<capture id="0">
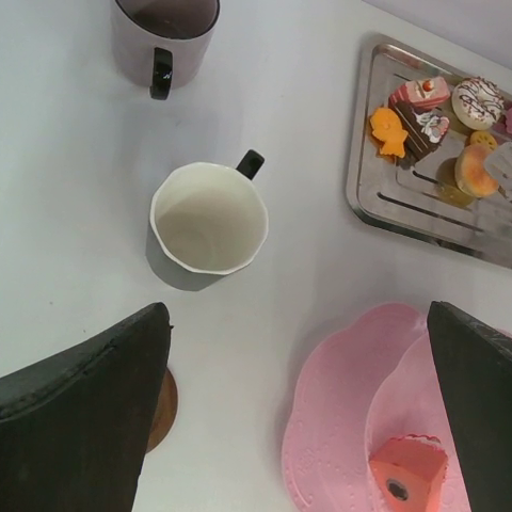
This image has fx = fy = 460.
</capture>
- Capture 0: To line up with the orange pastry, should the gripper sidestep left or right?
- right
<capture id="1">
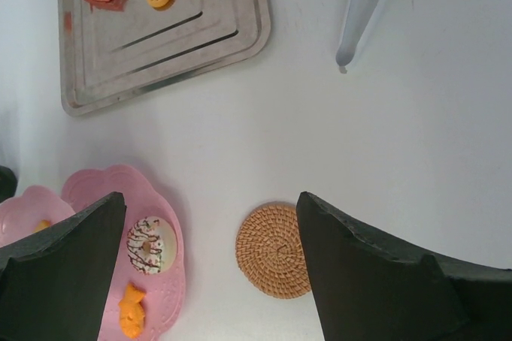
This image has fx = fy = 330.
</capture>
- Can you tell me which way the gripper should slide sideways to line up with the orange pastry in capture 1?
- left
